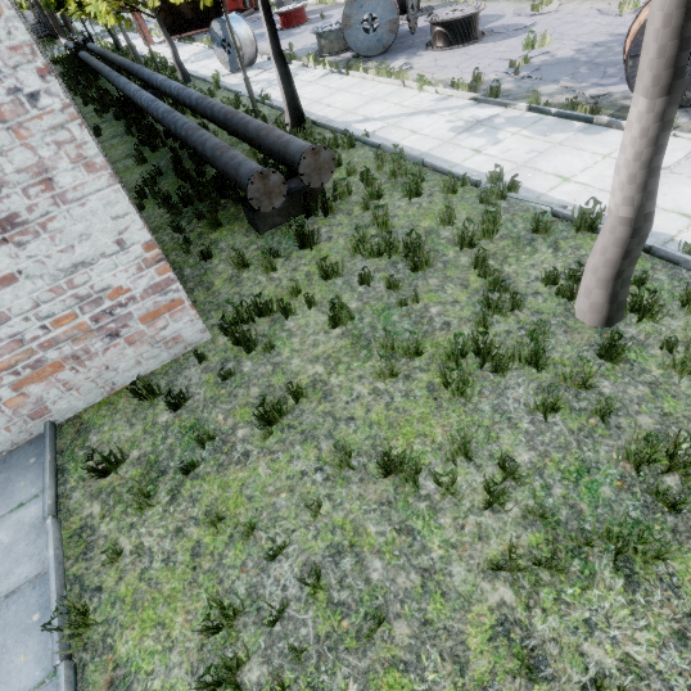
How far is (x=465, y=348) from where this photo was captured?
4941mm

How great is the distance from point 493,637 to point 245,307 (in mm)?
4719

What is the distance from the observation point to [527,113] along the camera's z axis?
919cm

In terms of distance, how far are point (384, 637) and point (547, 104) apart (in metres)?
10.3

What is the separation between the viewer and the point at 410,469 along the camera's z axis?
397cm

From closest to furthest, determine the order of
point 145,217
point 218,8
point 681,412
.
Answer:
point 681,412 → point 145,217 → point 218,8

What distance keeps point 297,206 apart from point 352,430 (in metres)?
5.04

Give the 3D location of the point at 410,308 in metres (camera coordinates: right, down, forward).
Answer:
(0.90, -0.53, 5.79)

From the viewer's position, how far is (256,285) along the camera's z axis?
22.4 feet

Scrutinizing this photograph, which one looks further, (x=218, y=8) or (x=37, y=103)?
(x=218, y=8)

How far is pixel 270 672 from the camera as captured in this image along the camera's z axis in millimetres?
3407

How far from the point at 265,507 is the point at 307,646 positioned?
1.24 m

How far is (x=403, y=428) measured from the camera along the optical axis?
460 cm

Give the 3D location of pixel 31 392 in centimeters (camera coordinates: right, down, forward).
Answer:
(-402, 59, 511)

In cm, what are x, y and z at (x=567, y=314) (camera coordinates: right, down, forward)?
(274, -41, 523)

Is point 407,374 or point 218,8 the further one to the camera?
point 218,8

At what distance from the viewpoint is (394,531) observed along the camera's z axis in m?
3.93

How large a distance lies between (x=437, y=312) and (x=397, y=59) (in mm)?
12866

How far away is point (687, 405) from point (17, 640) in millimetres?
6771

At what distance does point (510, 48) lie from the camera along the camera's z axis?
12.5 meters

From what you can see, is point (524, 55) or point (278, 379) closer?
point (278, 379)

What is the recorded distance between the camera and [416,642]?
337 centimetres

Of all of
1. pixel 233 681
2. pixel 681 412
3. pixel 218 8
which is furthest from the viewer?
pixel 218 8
